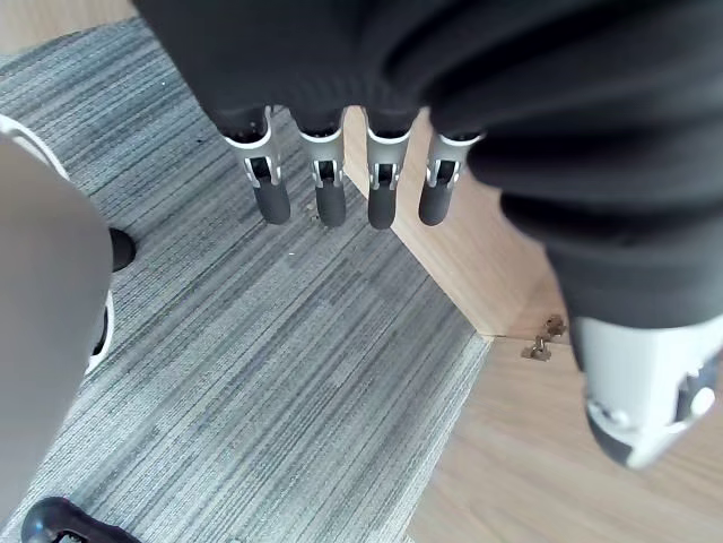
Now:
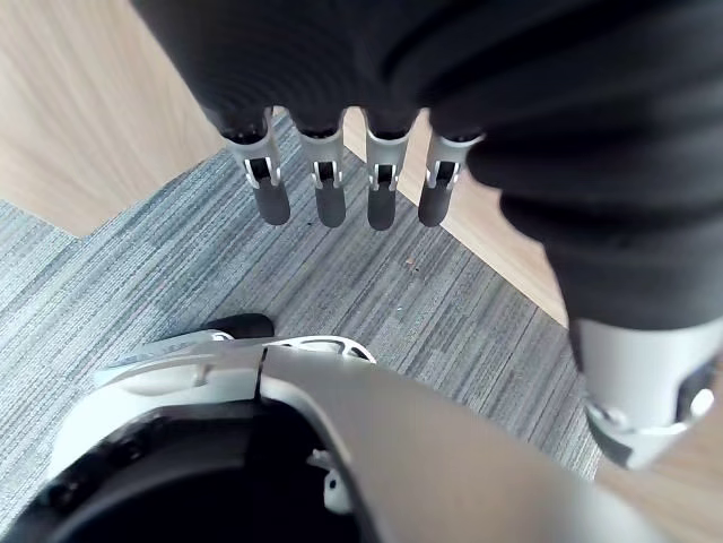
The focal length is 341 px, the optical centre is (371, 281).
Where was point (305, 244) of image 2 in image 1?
[191, 163]
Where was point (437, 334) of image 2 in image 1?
[328, 285]
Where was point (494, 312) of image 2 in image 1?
[387, 273]
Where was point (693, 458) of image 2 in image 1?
[529, 417]
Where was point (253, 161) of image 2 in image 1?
on the gripper
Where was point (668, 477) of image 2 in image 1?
[507, 433]
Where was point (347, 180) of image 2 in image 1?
hidden
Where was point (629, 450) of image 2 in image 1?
on the gripper
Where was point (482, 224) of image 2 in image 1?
hidden
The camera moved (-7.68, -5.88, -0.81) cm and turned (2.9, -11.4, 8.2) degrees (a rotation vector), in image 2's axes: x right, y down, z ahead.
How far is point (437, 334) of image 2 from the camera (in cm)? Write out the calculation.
Match in image 1: (328, 285)
Lens distortion: small
With the camera's turn undone = (328, 285) rotated by (-2.9, 11.4, -8.2) degrees = (398, 303)
Shift in x = 398 − 437 = -39 px
Pixels from centre = 398 − 371 = 27 px
Depth = (focal length × move right − pixels from centre × move ahead) / shift = (341 × (-7.68) − 27 × (-0.81)) / (-39) = (-2618.88 − (-21.87)) / (-39) = -2597.01 / (-39) = 66.6 cm
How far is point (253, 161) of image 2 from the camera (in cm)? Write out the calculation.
Match in image 1: it moves with the camera, so can't triangulate
Depth by eye ≈ 12.8 cm
